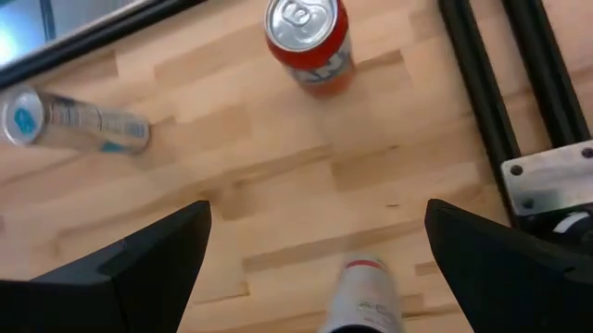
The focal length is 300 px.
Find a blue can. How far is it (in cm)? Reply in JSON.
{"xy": [75, 120], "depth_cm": 28.8}
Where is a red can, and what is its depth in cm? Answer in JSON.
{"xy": [310, 42], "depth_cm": 22.0}
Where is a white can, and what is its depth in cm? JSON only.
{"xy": [360, 296], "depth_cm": 20.7}
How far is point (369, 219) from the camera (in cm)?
32.6
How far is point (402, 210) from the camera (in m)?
0.319
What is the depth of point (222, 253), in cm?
36.4
